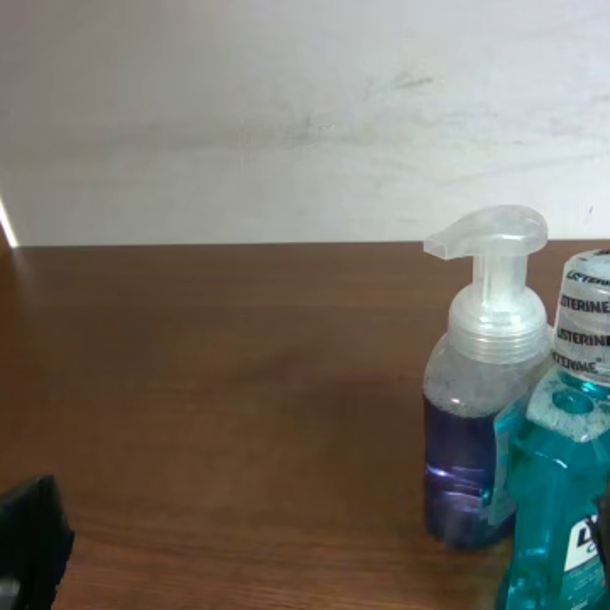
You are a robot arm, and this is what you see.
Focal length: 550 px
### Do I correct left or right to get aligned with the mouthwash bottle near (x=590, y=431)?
right

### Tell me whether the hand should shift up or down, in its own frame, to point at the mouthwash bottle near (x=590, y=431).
down

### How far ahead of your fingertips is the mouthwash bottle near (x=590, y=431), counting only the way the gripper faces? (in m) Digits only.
0.059

